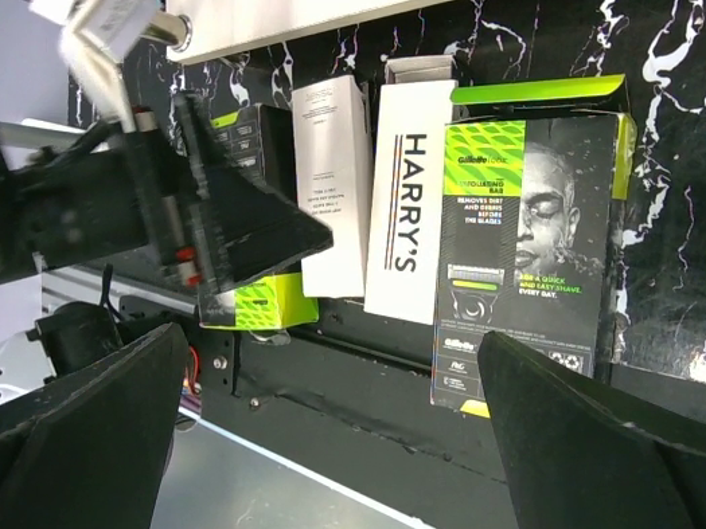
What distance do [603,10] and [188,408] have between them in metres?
0.522

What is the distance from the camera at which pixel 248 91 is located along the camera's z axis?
1.616ft

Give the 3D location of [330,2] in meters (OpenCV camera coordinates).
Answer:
(-0.016, -0.177, 0.358)

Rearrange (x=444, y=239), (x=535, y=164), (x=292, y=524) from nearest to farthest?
(x=535, y=164) → (x=444, y=239) → (x=292, y=524)

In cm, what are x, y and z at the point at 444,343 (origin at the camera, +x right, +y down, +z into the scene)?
(5.8, 5.0, 33.8)

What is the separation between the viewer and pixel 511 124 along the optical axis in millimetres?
306

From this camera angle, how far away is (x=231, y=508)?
543 millimetres

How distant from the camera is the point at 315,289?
0.417 metres

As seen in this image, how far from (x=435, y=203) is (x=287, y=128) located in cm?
15.0

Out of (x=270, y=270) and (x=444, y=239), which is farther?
(x=444, y=239)

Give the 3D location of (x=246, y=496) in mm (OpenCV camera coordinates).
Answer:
(-109, 238, 529)

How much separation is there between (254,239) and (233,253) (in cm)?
1.5

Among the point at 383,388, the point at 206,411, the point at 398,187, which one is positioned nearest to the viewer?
the point at 398,187

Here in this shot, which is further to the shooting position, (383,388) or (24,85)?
(24,85)

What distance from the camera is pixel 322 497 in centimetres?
47.2

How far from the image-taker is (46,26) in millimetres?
683

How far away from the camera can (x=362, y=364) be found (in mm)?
439

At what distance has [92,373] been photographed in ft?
0.339

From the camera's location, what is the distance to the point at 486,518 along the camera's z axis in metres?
0.384

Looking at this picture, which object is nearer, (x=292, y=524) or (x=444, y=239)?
(x=444, y=239)

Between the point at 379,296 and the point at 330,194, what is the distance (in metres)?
0.087

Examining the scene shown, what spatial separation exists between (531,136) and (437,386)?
0.537 ft

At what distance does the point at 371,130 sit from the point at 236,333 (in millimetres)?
239
